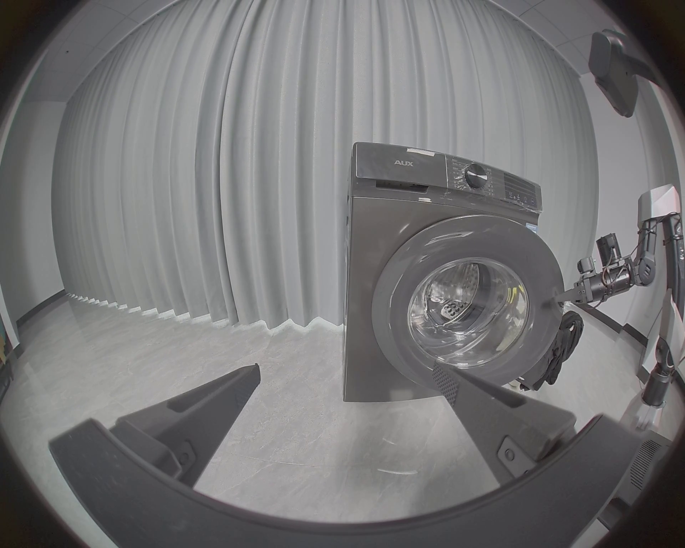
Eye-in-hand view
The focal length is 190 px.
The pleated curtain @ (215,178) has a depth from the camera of 75.7 centimetres.
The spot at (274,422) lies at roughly 53.5 centimetres from the camera.
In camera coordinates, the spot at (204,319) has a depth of 108.8 centimetres.
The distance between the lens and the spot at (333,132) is 75.5 centimetres.
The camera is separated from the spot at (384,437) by 49.7 centimetres.
